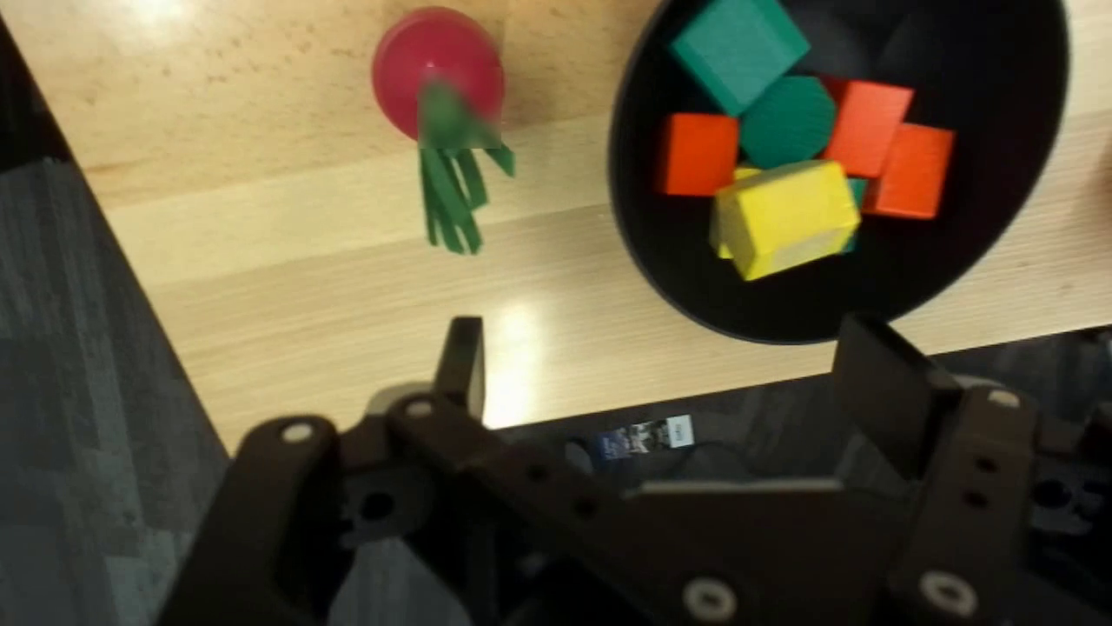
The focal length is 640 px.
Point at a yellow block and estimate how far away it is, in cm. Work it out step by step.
Location: (789, 218)
Endpoints: (772, 170), (802, 263)
Size in pixels = √((802 − 772)² + (263 − 170)²) = 98 px
Actual size ≈ 3.9 cm
Depth = focal length × actual size ÷ size in pixels = 640 × 3.9 ÷ 98 = 25.5 cm
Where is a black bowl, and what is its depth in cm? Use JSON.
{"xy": [978, 50], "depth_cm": 25.8}
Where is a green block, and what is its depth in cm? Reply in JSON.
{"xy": [793, 114], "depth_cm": 25.8}
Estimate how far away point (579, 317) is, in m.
0.34
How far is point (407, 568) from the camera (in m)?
1.66
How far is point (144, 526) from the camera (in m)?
1.56
